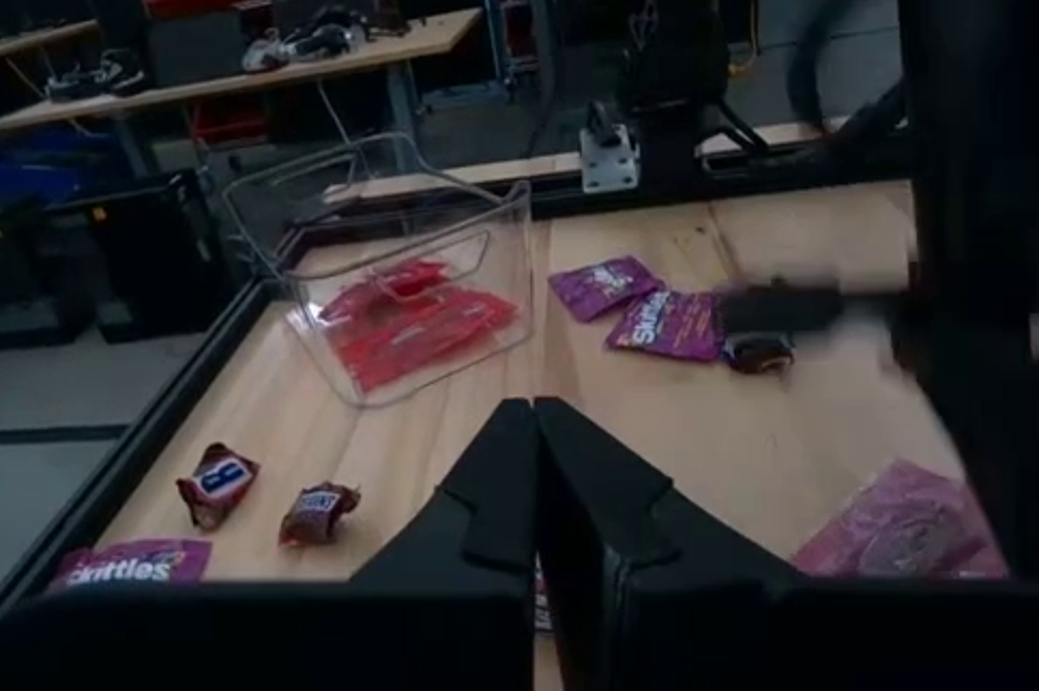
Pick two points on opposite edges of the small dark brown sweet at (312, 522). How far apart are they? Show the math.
Physical size ≈ 3.7 cm
Edge pixels: (298, 543), (338, 485)
Apparent size = √((338 − 298)² + (543 − 485)²) = 70 px
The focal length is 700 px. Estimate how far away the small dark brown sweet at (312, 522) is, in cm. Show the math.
Distance = focal length × physical size / apparent size = 700 × 3.7 / 70 = 37.0 cm
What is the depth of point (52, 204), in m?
2.350
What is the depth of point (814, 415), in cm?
37.0
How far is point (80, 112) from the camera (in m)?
2.440
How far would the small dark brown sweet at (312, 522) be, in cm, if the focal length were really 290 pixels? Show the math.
Distance = focal length × physical size / apparent size = 290 × 3.7 / 70 = 15.3 cm
